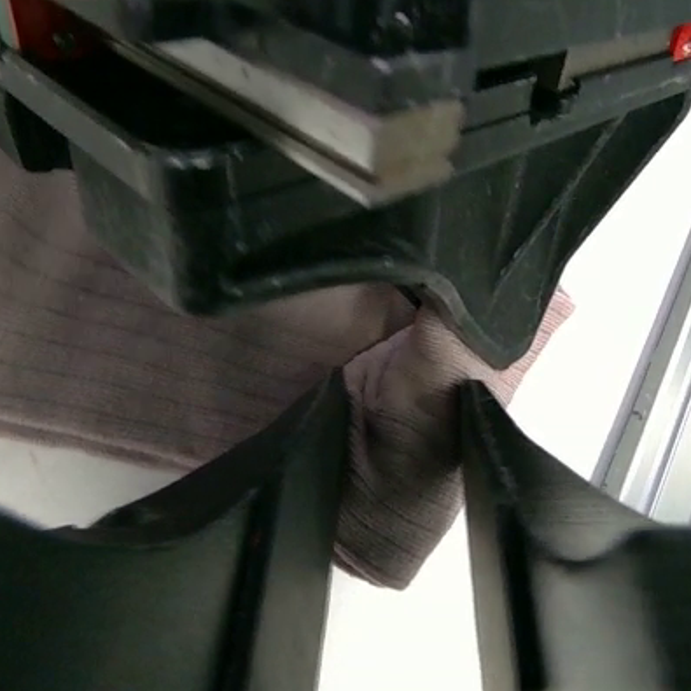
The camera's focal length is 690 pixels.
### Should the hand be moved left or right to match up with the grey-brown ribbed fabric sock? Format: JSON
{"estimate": "left"}

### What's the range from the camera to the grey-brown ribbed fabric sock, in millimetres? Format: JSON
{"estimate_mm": 128}

